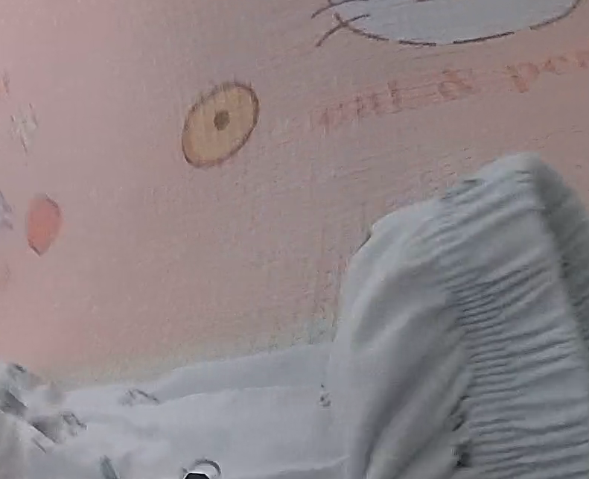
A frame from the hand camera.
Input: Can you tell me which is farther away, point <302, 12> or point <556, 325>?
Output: Point <302, 12>, it's more distant.
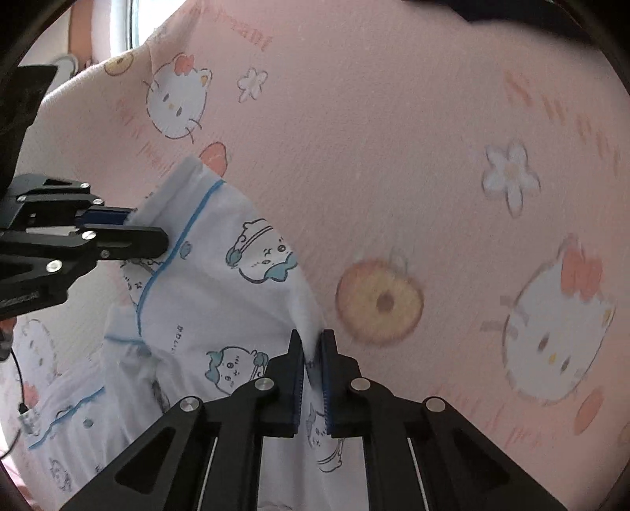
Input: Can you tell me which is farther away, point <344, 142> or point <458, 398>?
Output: Point <344, 142>, it's more distant.
